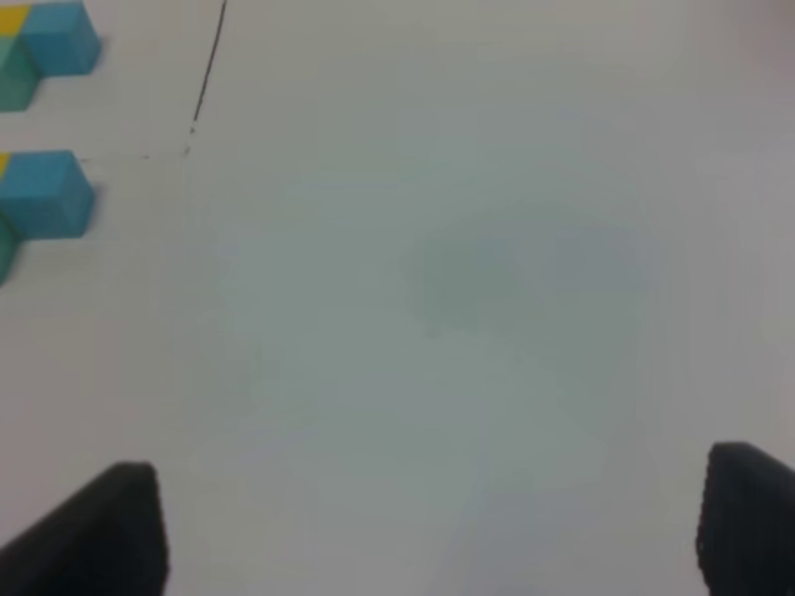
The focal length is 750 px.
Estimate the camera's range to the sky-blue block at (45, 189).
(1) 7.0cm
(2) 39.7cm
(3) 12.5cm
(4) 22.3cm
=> (2)
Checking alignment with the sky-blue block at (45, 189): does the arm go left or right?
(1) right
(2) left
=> (2)
